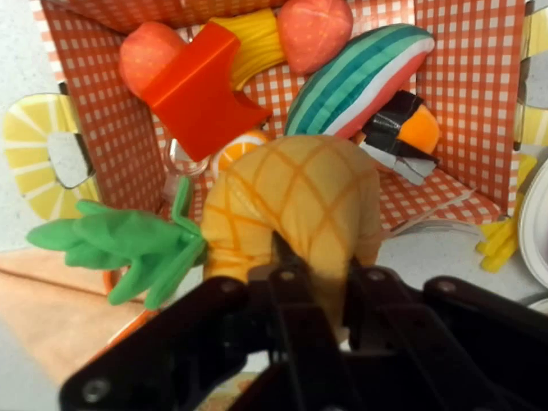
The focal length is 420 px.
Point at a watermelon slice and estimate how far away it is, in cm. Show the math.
Position in the image: (362, 80)
Endpoints: (333, 59), (381, 107)
Apparent size = sqrt((381 - 333)^2 + (107 - 59)^2) = 68 px
True size: about 4.2 cm
Distance = focal length * true size / apparent size = 420 * 4.2 / 68 = 25.9 cm
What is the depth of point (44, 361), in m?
0.410
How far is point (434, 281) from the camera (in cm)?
12.3
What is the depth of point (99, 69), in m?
0.267
